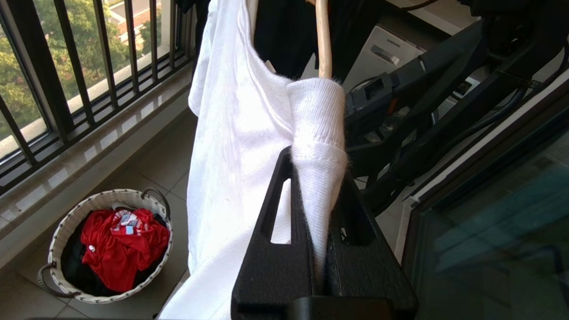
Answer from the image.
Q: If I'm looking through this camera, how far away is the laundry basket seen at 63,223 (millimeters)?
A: Looks like 963 mm.
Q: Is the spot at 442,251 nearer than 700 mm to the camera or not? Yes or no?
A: no
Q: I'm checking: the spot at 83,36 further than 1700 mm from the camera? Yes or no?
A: no
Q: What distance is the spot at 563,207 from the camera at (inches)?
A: About 51.5 in.
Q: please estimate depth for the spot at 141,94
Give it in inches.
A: 55.3 in from the camera.
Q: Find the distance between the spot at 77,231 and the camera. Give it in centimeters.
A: Maybe 101.3 cm.
